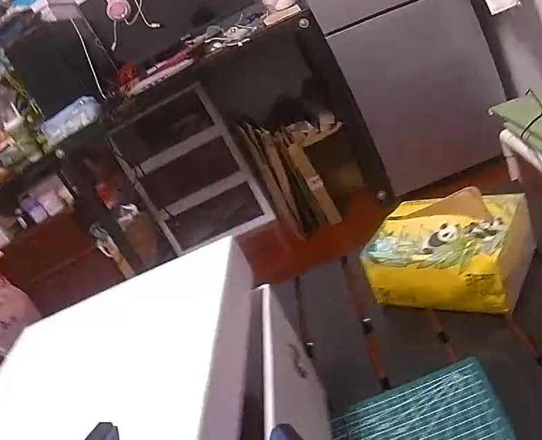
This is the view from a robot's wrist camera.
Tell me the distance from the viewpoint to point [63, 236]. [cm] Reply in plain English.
Point [63, 236] lies at roughly 193 centimeters from the camera.

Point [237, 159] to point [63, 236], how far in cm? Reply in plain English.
Point [63, 236] lies at a distance from point [237, 159] of about 76 centimeters.

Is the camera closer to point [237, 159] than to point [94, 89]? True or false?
false

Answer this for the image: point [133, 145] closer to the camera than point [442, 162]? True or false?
false

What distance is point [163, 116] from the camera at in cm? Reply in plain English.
From the viewpoint of this photo, point [163, 116] is 198 centimeters away.

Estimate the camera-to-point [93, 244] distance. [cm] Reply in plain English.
Along the camera's viewing axis, point [93, 244] is 195 centimeters out.

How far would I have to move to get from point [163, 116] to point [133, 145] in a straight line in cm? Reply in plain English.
The actual distance between point [163, 116] and point [133, 145] is close to 18 centimeters.

